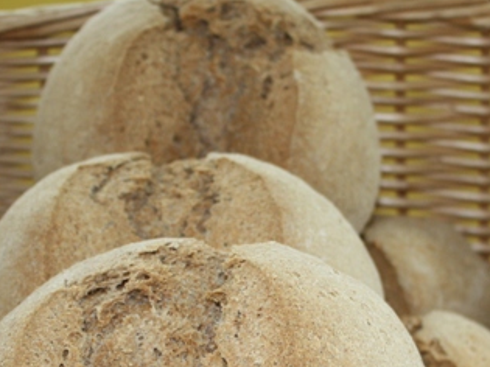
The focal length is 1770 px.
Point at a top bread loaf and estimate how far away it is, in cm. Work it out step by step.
Location: (215, 89)
Edge pixels: (56, 64), (374, 114)
Apparent size = √((374 − 56)² + (114 − 64)²) = 322 px
Actual size ≈ 17.0 cm
Depth = focal length × actual size ÷ apparent size = 1770 × 17.0 ÷ 322 = 93.4 cm
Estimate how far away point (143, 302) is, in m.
0.700
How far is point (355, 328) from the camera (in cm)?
70.0
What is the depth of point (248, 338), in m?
0.681
